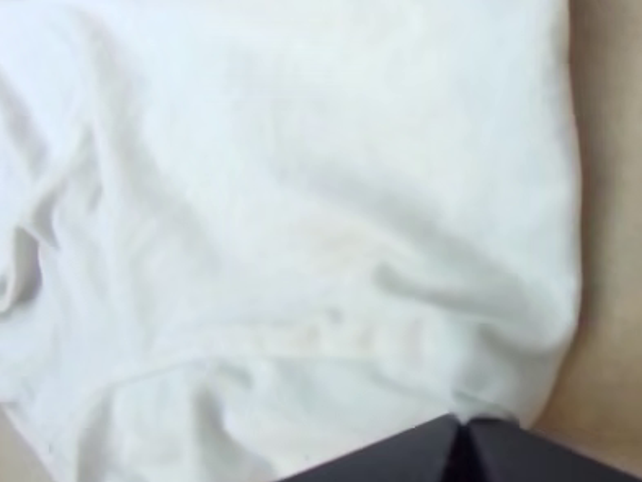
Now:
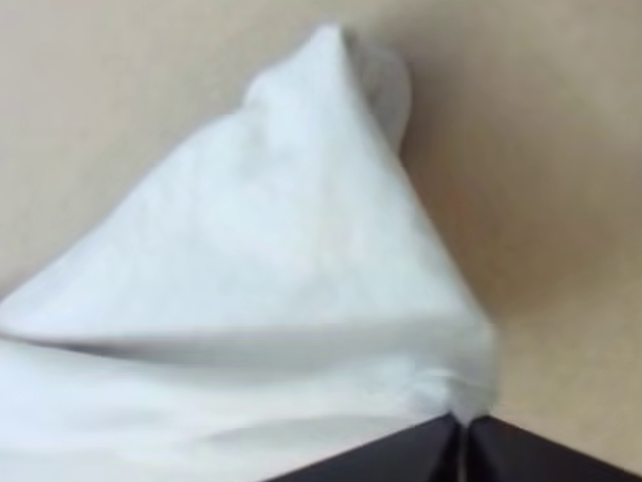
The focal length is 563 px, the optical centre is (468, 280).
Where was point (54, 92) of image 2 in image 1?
out of view
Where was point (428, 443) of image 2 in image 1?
on the gripper
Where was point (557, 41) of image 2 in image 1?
out of view
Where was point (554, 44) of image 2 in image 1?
out of view
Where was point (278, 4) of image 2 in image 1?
out of view
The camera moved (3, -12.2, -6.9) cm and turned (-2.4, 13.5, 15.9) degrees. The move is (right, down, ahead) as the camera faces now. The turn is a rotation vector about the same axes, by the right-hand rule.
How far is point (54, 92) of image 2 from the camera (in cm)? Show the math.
In image 1: out of view, so can't triangulate
Depth: about 18.5 cm
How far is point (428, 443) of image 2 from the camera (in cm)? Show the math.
In image 1: it moves with the camera, so can't triangulate
Depth: about 8.3 cm
